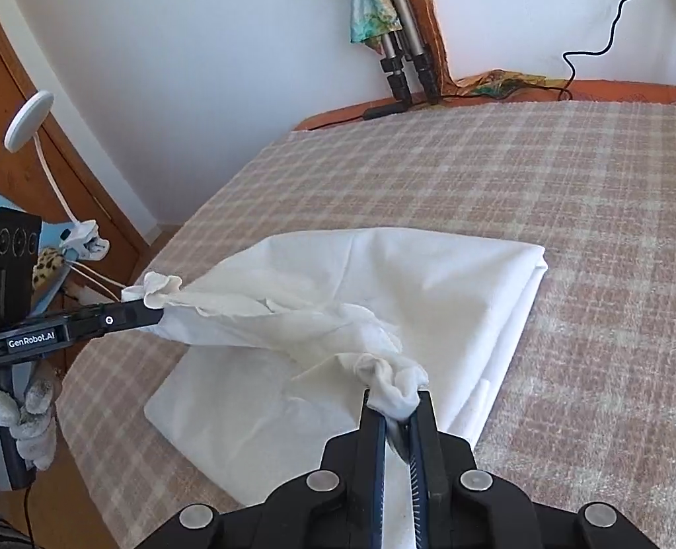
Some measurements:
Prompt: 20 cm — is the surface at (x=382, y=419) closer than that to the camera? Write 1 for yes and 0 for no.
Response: 1

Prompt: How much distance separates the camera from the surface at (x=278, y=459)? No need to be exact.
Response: 20 cm

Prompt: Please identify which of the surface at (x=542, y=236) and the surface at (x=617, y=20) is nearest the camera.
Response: The surface at (x=542, y=236)

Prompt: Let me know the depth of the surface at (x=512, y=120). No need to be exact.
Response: 38 cm

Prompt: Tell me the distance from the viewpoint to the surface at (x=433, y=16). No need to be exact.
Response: 42 cm

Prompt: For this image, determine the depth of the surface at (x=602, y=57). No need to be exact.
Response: 36 cm

